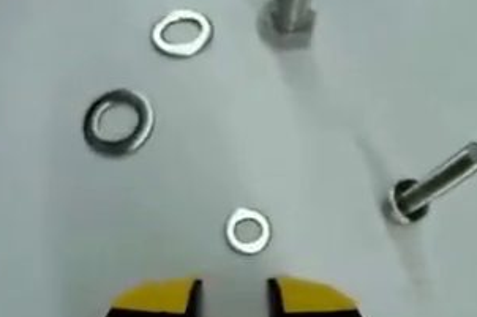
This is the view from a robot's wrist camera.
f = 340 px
What's the depth to the small washer near (x=250, y=248), in meters? -> About 0.130 m.
Planning a pinch grasp: is the small washer near (x=250, y=248) narrower than the 0.0073 m finger gap? -> No.
